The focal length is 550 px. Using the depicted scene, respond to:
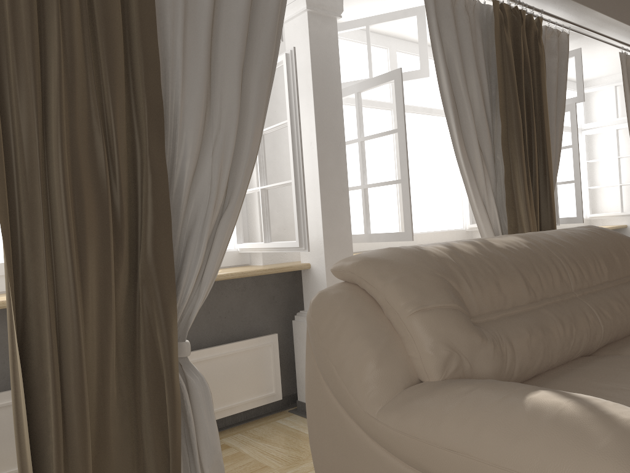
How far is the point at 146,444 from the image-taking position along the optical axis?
182cm

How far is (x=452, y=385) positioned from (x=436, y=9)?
7.21 feet

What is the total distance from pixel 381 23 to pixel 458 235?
1772 millimetres

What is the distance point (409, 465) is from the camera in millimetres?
1377

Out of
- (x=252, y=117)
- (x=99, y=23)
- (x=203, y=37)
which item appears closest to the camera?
(x=99, y=23)

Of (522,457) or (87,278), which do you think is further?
(87,278)

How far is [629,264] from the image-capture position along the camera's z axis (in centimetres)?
245

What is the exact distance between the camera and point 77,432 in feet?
5.12

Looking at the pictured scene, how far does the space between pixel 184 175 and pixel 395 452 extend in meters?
1.15

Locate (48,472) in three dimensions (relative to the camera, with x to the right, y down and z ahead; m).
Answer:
(-0.76, 0.67, 1.56)

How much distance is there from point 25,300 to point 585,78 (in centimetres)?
560

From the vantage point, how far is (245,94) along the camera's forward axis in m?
2.13

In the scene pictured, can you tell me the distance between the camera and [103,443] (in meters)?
1.67

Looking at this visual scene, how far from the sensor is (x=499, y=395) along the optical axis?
50.1 inches

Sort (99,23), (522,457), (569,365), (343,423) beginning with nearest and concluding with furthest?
(522,457) < (343,423) < (99,23) < (569,365)

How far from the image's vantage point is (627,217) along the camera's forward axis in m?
5.43

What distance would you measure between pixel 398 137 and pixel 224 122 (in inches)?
46.8

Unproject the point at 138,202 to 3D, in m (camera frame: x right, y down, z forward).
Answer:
(-0.59, -0.11, 1.83)

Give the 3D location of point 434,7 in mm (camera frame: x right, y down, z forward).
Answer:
(617, -1181, 2811)

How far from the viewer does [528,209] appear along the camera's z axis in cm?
306

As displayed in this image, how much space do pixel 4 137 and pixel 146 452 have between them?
1083 mm

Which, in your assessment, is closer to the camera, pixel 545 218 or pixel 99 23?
pixel 99 23

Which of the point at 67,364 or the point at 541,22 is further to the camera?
the point at 541,22
